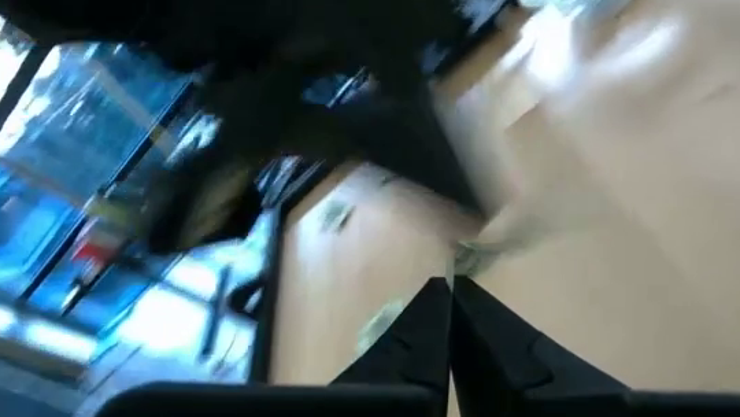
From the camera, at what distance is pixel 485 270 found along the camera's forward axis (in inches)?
13.53

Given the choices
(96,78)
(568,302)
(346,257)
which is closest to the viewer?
(568,302)

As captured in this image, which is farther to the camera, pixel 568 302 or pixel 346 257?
pixel 346 257

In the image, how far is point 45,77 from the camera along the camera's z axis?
297.6cm

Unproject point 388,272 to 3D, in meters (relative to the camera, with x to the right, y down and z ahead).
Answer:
(0.019, 0.063, 0.434)

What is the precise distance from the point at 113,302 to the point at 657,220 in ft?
14.466

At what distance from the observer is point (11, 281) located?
366.9cm

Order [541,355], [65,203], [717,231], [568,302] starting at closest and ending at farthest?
[541,355] < [717,231] < [568,302] < [65,203]

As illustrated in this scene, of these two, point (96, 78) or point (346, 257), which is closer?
point (346, 257)

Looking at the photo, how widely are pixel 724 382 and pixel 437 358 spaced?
0.212 m

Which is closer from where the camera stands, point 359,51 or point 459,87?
point 359,51

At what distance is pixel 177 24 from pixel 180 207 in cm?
5.9

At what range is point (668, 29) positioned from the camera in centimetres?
34.3

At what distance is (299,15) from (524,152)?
0.987 ft

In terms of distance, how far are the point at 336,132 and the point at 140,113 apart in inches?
137.55

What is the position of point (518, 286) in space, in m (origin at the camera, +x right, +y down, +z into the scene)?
(0.108, 0.056, 0.312)

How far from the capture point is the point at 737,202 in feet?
0.769

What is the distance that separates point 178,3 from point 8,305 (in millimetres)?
4731

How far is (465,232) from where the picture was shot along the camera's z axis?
385 mm

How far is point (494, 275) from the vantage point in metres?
0.335

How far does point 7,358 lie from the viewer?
3559mm

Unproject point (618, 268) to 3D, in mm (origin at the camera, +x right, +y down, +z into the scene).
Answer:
(155, 37, 265)

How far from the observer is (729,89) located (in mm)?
275
